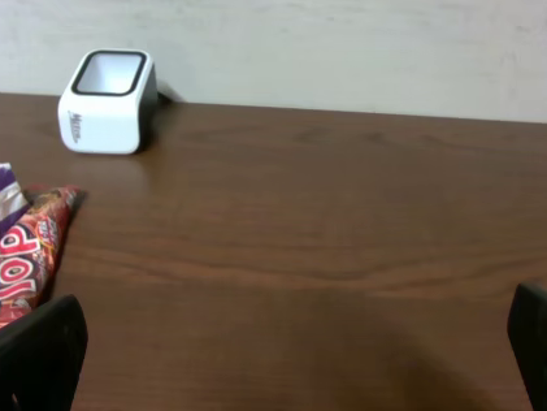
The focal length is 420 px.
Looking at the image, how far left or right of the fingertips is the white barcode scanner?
Estimate: 0.199 m left.
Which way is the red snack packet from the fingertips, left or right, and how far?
It's 0.193 m left.
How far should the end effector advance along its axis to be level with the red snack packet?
I'd say 0.166 m.
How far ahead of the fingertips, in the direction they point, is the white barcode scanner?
Close to 0.377 m.
